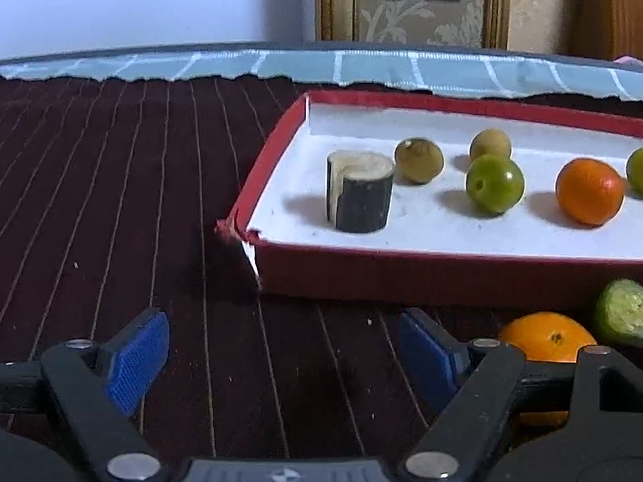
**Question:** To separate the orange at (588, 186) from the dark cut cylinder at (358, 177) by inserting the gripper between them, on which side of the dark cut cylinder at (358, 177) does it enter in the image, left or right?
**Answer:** right

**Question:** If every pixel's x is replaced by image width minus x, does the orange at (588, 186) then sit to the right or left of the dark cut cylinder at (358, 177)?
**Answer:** left

